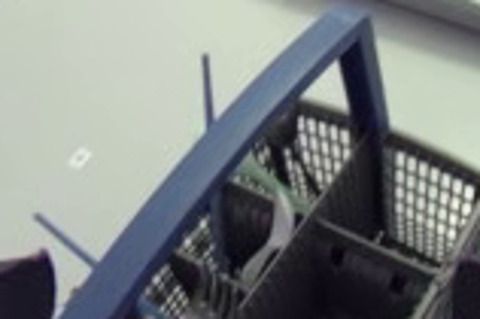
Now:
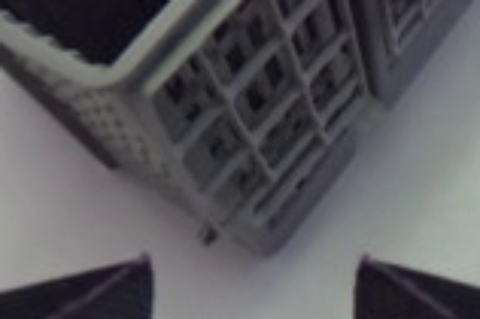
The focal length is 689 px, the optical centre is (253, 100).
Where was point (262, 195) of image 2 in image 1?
out of view
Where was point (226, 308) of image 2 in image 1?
out of view
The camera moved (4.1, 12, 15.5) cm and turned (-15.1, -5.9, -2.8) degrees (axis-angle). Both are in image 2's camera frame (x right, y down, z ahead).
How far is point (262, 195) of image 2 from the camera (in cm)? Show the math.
Same point in image 1: out of view, so can't triangulate
Estimated depth ≈ 17.0 cm
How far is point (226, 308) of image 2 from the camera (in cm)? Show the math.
Same point in image 1: out of view, so can't triangulate
Estimated depth ≈ 20.5 cm
